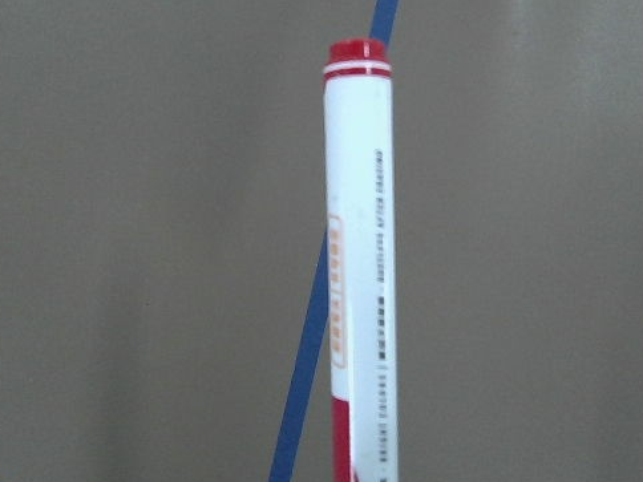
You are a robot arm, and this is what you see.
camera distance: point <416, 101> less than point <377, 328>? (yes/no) no
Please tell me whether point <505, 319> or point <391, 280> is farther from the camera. point <505, 319>
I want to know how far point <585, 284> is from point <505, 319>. ~0.040 m
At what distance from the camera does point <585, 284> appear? ~0.287 m
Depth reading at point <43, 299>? ~0.296 m
